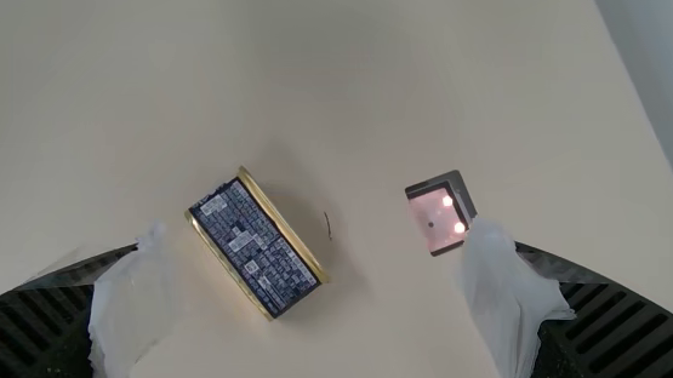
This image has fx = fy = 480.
Prompt: how wide the can @ (257, 248) is? A rough figure will do. Use a full sentence.
Response: To grasp the can @ (257, 248), the gripper must open about 50 millimetres.

Prompt: Need to know how long the can @ (257, 248) is before moving on. A rough figure will do. Use a full sentence.
Response: Measured end to end, the can @ (257, 248) is approximately 94 millimetres.

Prompt: Depth of the can @ (257, 248) from the viewer? A rough figure will do. Use a full sentence.
Response: Along the camera's viewing axis, the can @ (257, 248) is 316 millimetres out.

